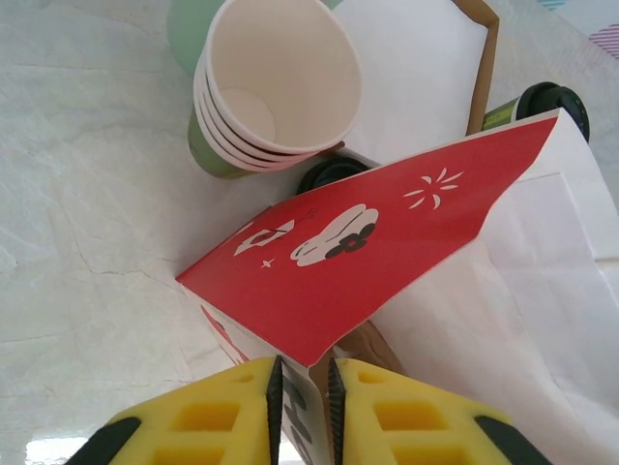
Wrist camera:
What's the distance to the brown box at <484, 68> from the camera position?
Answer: Around 41.1 cm.
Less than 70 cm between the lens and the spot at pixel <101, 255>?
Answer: Yes.
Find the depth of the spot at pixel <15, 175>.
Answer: Around 27.1 cm.
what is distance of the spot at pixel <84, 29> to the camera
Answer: Around 29.4 cm.
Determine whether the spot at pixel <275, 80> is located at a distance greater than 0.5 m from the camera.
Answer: No.
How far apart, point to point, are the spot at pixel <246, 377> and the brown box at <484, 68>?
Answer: Around 44.5 cm.
